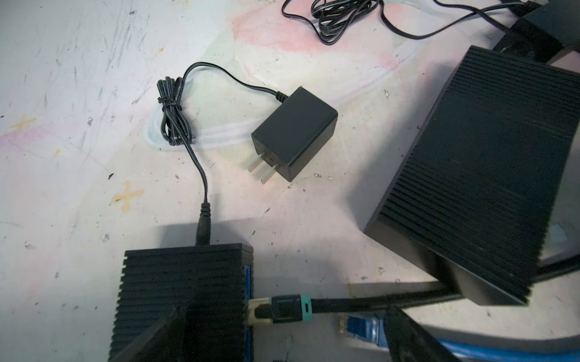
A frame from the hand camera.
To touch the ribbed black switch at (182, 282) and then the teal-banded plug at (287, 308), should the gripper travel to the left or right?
right
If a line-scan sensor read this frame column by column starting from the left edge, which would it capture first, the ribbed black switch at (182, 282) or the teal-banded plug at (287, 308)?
the ribbed black switch
